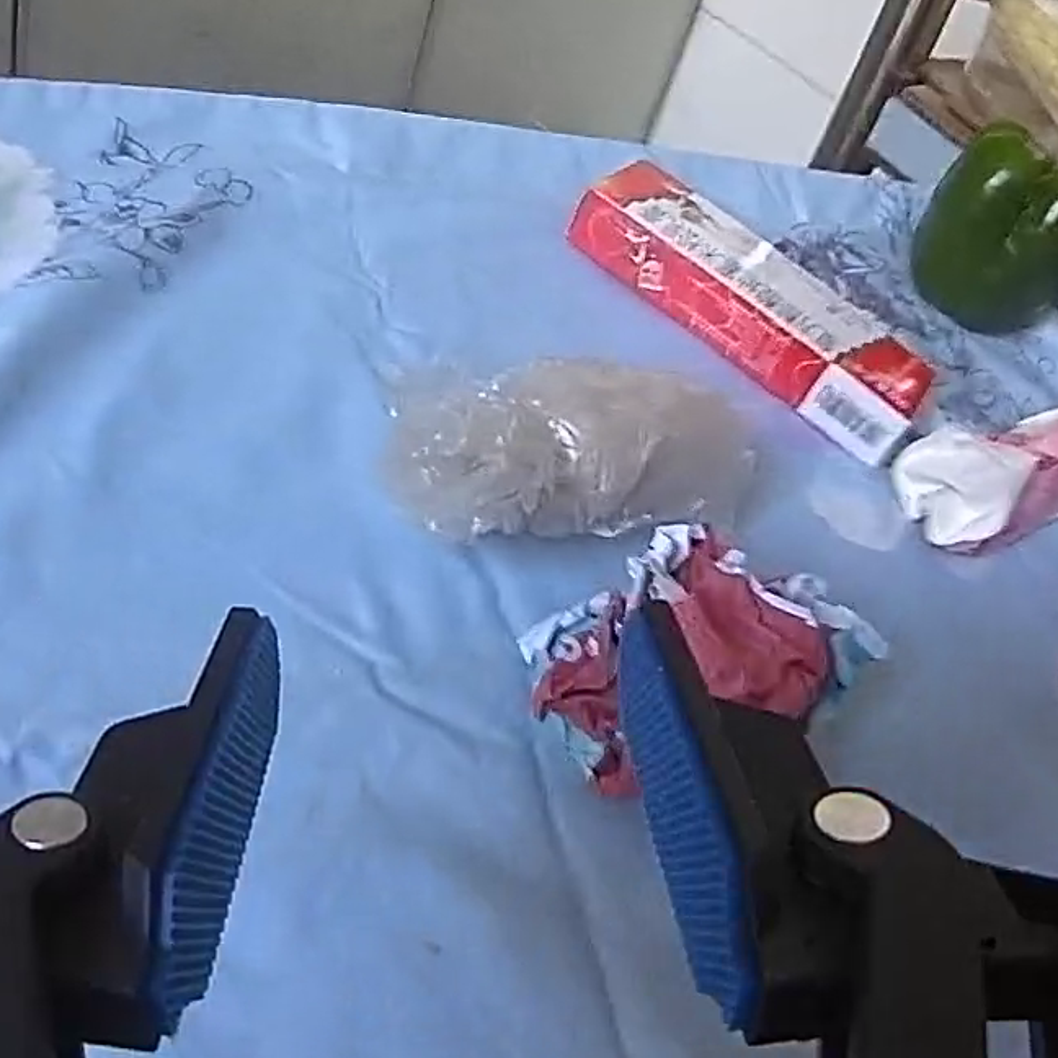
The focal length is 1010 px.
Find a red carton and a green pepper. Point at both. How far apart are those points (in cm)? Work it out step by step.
Red carton: pixel (655, 234), depth ≈ 34.0 cm
Green pepper: pixel (1009, 234), depth ≈ 36.9 cm
Offset across the image ≈ 16.1 cm
Depth offset = 36.9 - 34.0 = 2.9 cm
Distance = sqrt(offset across the image^2 + depth offset^2) = sqrt(16.1^2 + 2.9^2) = 16.4 cm
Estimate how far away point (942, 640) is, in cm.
26.8
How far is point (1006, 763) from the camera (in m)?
0.24
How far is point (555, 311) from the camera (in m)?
0.33
